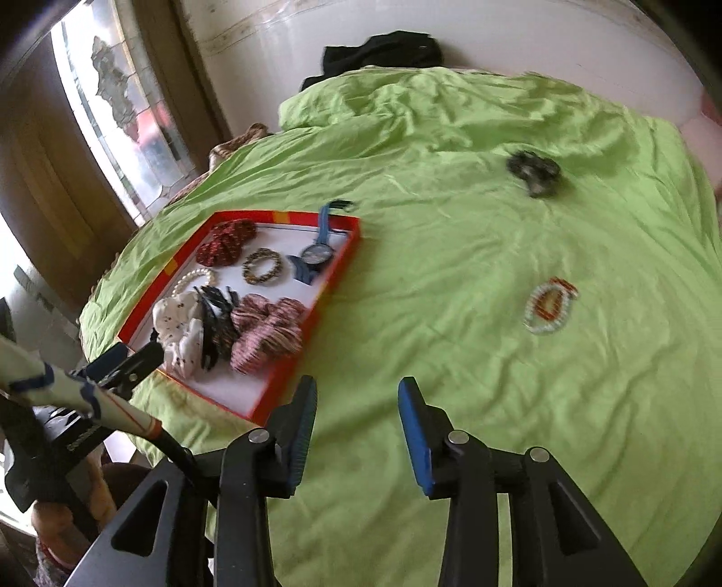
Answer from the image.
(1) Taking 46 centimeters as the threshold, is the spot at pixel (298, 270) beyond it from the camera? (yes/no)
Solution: No
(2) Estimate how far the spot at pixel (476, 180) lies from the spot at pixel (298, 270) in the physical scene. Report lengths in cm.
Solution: Looks like 32.4 centimeters.
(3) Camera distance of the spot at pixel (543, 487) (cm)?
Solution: Depth: 5.0 centimeters.
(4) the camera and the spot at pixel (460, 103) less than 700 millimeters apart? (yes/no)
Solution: Yes
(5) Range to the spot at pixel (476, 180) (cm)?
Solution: About 38.9 centimeters.
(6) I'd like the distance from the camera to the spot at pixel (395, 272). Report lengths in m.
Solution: Looks like 0.300 meters.
